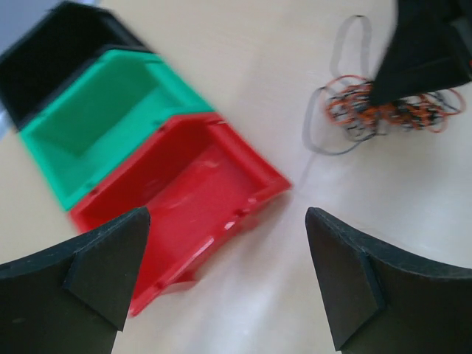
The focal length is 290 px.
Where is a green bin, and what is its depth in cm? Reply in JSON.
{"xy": [84, 134], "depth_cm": 35.9}
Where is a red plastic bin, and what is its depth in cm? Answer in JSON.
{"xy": [199, 178], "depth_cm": 33.4}
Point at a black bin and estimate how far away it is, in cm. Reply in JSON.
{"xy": [51, 55], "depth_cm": 38.3}
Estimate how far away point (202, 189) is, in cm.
33.0
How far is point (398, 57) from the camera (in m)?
0.221
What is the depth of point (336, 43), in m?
0.346
